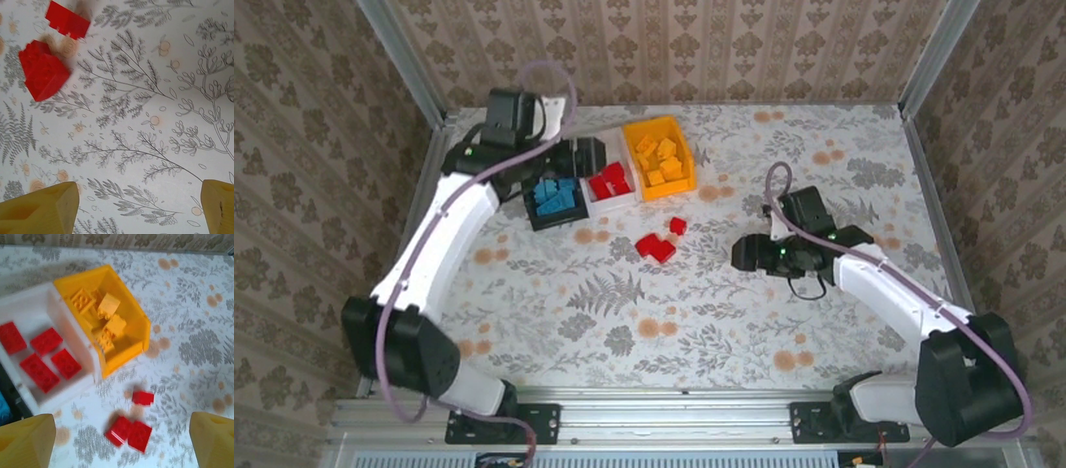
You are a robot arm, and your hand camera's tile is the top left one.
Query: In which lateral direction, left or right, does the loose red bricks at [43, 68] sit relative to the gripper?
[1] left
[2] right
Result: 1
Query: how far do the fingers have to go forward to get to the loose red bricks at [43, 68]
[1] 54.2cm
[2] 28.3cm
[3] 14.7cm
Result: 3
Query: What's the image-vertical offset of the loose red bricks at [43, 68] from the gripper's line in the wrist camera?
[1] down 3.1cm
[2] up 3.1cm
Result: 2
